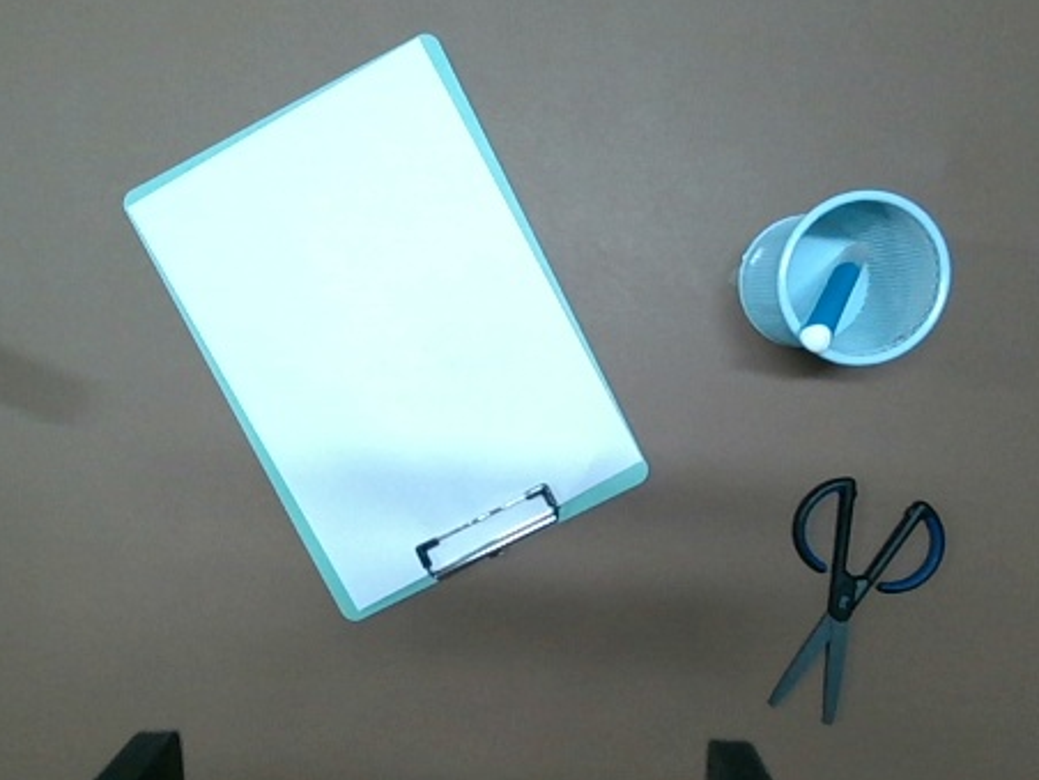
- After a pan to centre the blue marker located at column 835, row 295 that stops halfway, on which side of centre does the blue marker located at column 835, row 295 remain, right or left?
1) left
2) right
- 2)
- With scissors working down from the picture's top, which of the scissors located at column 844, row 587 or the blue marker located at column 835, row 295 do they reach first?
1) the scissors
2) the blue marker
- 2)
